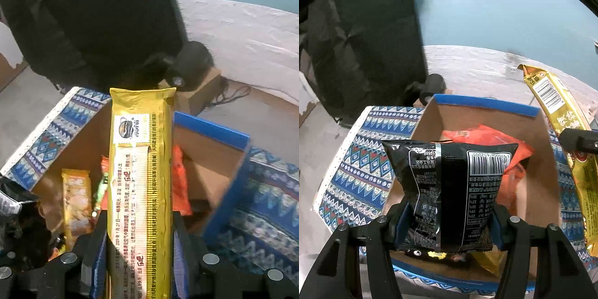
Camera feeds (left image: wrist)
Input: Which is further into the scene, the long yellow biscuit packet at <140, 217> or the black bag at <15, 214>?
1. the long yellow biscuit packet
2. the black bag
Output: 2
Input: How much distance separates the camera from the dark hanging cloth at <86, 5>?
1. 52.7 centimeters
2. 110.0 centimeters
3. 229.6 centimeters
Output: 1
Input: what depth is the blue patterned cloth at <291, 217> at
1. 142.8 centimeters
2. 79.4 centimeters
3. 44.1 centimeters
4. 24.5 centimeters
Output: 4
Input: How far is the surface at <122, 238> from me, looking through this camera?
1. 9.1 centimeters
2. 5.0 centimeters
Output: 1
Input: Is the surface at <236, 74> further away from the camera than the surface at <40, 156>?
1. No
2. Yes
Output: 2
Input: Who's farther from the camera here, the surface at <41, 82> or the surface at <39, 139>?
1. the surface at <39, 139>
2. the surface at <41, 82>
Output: 2
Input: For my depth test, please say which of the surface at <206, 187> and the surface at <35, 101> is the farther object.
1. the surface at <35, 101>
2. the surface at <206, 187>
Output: 1
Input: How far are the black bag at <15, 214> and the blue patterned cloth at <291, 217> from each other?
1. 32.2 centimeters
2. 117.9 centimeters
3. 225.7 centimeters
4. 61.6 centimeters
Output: 1
